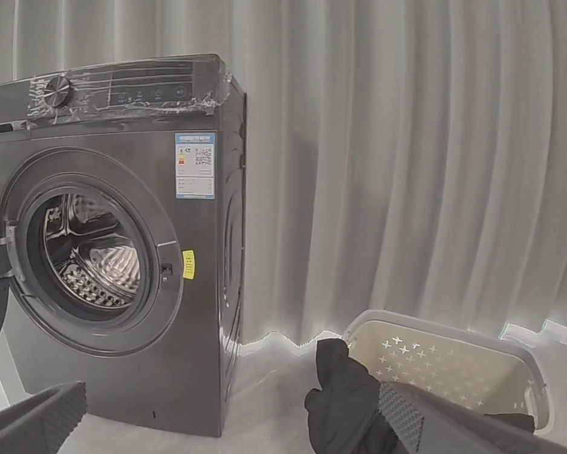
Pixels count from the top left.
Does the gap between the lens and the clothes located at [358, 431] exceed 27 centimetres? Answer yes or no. yes
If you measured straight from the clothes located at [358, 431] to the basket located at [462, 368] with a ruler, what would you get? around 33.3 centimetres
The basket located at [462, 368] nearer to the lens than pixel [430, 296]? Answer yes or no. yes
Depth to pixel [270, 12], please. around 81.3 centimetres
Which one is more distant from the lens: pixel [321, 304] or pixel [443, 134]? pixel [321, 304]
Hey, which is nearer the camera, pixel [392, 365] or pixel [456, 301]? pixel [392, 365]
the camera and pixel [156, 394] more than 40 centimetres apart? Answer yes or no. yes
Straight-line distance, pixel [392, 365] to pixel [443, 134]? around 68.4 centimetres
